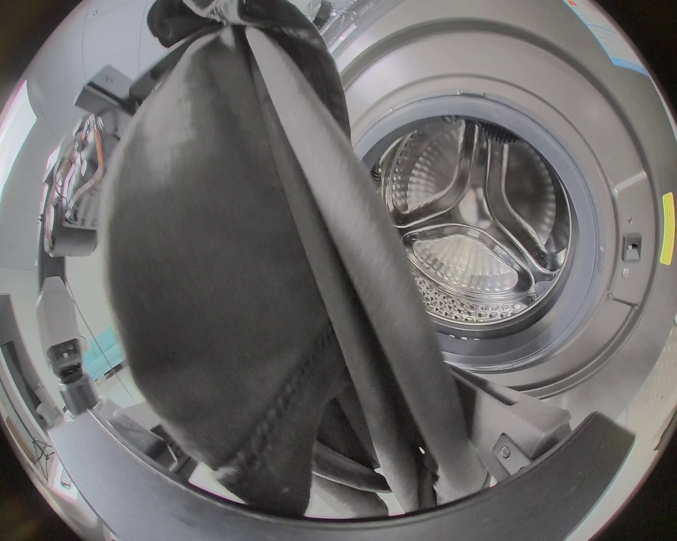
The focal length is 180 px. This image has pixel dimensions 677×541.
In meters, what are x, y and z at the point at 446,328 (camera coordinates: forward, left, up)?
(0.278, -0.184, -0.101)

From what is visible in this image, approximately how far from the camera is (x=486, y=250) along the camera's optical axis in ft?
1.208

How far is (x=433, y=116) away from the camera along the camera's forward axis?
0.115m

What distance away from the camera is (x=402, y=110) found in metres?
0.131

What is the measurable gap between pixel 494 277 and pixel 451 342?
267 mm

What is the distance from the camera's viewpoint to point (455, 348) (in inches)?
9.00

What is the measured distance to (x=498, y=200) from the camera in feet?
0.968

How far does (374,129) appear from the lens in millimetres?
158

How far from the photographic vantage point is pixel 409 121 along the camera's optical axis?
0.132m

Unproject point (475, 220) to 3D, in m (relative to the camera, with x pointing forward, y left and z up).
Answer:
(0.354, -0.311, 0.112)

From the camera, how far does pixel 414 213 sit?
0.465 metres

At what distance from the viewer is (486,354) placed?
7.07 inches

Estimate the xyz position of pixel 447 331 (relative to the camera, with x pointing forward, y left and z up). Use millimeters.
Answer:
(274, -184, -106)

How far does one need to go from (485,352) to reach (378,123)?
0.297 m
